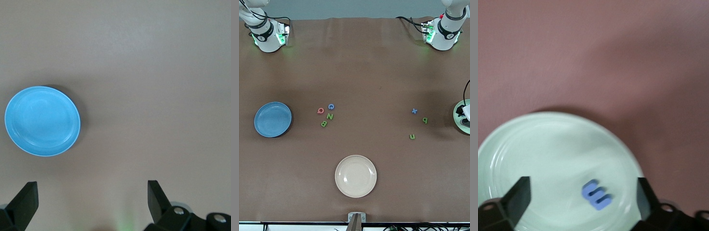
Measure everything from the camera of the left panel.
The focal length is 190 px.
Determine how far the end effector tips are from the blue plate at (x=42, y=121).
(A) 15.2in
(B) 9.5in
A
